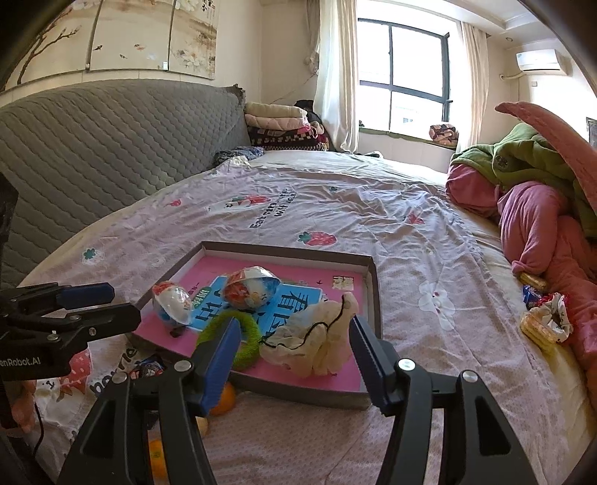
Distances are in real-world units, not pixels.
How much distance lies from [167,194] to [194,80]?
3.986ft

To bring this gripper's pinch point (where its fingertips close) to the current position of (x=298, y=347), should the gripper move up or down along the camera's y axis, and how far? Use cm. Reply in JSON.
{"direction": "down", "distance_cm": 3.9}

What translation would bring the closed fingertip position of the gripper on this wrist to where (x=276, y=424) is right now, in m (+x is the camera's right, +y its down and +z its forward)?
(-0.019, 0.108, 0.036)

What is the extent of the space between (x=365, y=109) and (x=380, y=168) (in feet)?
7.566

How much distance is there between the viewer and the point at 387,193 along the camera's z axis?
27.60 inches

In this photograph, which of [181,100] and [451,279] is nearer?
[451,279]

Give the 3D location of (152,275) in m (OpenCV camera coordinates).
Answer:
(-0.253, 0.024, 0.345)

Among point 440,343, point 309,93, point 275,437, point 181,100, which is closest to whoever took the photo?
point 275,437

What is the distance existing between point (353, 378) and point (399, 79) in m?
3.734

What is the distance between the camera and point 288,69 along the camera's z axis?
200.4cm

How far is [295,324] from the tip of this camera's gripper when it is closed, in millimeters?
111

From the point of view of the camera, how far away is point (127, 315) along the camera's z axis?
0.374 feet

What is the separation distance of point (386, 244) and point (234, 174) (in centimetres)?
70.3

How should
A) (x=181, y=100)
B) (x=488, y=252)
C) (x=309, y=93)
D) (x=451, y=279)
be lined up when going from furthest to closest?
(x=309, y=93) → (x=181, y=100) → (x=488, y=252) → (x=451, y=279)

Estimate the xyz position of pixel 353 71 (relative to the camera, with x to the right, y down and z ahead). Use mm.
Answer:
(638, -2108, 1832)

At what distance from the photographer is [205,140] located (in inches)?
44.86

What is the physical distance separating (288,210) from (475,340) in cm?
48.9

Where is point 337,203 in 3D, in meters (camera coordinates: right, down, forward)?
(0.115, -0.159, 0.614)

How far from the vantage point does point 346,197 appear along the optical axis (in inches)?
25.40

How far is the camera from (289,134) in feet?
5.521

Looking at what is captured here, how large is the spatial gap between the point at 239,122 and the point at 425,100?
2.788 m

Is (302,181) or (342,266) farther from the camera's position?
(302,181)

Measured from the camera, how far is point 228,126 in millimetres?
1349

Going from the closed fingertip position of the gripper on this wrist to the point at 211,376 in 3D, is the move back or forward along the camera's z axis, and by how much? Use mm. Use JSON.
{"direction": "back", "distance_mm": 55}

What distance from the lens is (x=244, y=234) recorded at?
1.566 feet

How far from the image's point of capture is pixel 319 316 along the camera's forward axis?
8.95 inches

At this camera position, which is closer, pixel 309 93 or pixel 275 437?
pixel 275 437
